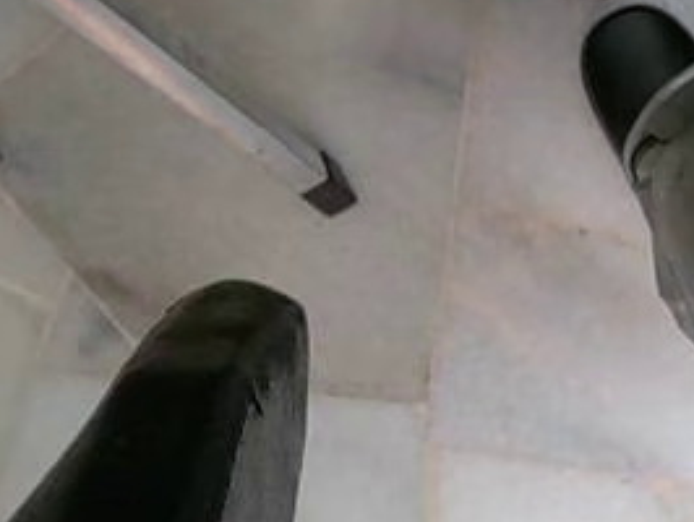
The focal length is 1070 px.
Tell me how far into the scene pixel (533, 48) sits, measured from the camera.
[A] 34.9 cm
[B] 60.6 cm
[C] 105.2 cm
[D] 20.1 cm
B
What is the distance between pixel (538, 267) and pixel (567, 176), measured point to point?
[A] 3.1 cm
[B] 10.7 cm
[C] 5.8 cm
C
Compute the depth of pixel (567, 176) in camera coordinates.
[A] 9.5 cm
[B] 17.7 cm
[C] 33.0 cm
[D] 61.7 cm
D
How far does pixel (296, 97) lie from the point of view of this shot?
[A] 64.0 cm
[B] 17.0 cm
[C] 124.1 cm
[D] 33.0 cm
A
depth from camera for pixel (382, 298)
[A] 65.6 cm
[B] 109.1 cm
A
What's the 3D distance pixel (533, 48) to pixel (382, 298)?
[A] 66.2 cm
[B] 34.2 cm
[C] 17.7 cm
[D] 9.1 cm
C
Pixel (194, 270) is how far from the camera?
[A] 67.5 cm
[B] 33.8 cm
A
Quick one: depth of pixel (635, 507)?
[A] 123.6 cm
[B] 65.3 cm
B
